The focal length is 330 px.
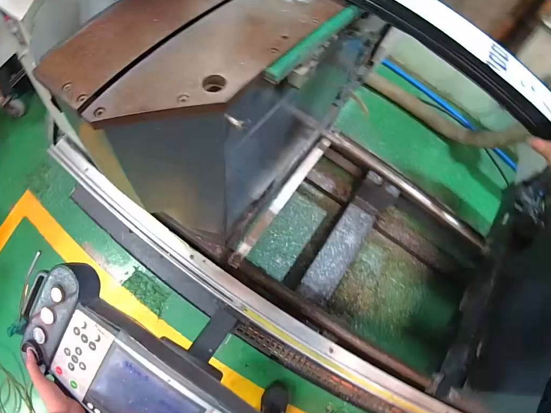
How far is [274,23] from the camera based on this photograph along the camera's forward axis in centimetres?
42.7

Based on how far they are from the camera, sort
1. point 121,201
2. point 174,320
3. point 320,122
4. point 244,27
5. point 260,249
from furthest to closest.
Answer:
point 260,249 > point 174,320 > point 320,122 > point 121,201 > point 244,27

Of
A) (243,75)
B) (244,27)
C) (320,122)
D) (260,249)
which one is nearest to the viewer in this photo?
(243,75)

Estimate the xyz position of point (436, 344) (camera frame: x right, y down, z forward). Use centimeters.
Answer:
(77.1, 66.8, 135.4)

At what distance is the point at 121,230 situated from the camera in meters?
1.268

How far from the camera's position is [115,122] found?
0.346 meters

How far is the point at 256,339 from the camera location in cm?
113.0

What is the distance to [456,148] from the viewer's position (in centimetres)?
201.0

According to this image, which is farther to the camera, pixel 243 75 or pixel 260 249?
pixel 260 249

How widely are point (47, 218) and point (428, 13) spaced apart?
1.812m

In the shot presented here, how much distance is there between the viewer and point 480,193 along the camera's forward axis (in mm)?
1776

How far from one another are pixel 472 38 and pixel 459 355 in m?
0.998

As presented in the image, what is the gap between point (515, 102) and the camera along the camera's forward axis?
0.415 meters

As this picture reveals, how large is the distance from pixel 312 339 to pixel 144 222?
62.9 centimetres

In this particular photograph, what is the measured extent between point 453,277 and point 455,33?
1366 mm

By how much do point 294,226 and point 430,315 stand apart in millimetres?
833

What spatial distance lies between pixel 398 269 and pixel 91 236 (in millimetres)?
1556

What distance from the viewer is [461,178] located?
1.847 metres

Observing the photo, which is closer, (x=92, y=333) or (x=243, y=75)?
(x=243, y=75)

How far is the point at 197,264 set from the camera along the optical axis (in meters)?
0.961

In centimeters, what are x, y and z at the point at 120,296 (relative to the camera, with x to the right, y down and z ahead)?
(-71.1, 39.4, 133.2)

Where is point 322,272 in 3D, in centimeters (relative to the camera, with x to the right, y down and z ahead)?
(19.3, 27.4, 133.2)

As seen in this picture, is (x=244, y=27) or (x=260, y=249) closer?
(x=244, y=27)
